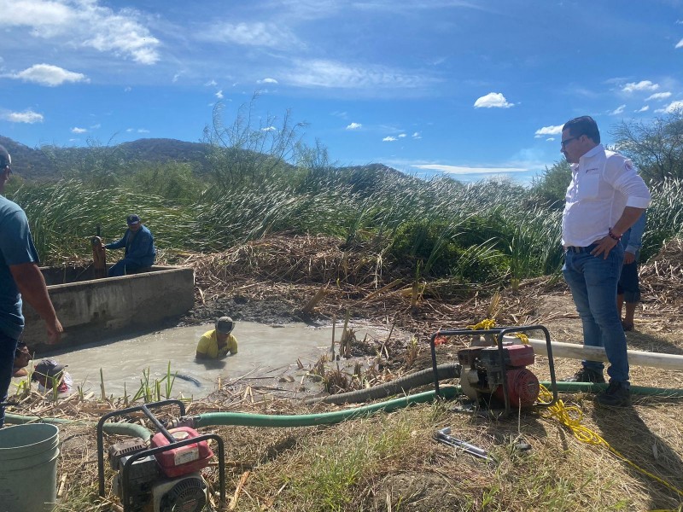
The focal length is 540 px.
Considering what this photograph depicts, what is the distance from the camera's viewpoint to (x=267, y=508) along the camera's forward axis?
275cm

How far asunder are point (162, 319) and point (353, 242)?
4180 millimetres

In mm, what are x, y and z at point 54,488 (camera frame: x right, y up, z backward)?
(-1406, -1139, -2658)

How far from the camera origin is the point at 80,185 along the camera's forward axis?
1159 cm

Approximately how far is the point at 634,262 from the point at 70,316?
6.70 m

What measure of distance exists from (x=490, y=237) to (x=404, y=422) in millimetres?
8156

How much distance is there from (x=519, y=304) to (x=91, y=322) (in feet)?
19.5

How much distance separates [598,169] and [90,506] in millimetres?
3626

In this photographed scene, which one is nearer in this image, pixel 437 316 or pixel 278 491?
pixel 278 491

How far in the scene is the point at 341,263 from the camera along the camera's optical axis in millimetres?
9844

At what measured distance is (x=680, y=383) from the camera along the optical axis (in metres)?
4.31

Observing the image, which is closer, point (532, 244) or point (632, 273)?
point (632, 273)

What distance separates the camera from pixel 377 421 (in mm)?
3584

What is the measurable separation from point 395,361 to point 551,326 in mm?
2051

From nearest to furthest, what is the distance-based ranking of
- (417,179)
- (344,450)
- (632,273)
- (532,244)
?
(344,450), (632,273), (532,244), (417,179)

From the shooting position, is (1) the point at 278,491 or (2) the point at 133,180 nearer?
(1) the point at 278,491

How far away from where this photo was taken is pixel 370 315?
8391 millimetres

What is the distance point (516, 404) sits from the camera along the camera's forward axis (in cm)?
348

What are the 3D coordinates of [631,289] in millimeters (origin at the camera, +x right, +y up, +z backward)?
(3117, -363, -5840)

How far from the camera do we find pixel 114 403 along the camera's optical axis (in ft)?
14.2

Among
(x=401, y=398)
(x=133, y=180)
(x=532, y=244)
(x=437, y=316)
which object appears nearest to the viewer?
(x=401, y=398)

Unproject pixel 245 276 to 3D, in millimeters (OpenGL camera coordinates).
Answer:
(-1739, -379, -9836)

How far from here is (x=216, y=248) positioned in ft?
37.8
